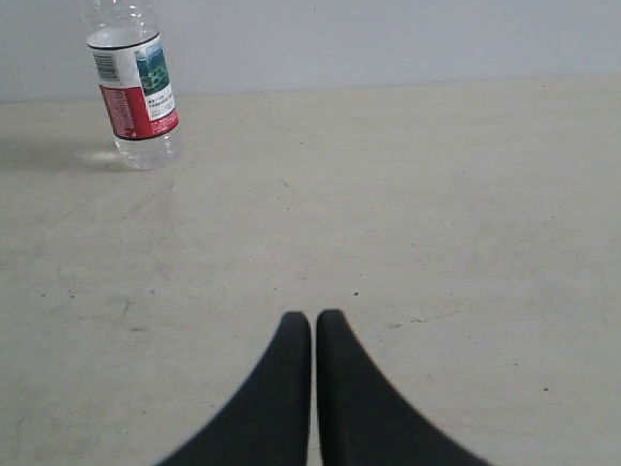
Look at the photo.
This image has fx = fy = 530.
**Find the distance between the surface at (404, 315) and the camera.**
36cm

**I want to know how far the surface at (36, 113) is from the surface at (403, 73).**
46cm

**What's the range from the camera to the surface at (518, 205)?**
46cm

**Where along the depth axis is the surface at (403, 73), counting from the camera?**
66cm

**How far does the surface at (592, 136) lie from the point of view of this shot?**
54cm

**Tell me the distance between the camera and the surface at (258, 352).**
34cm

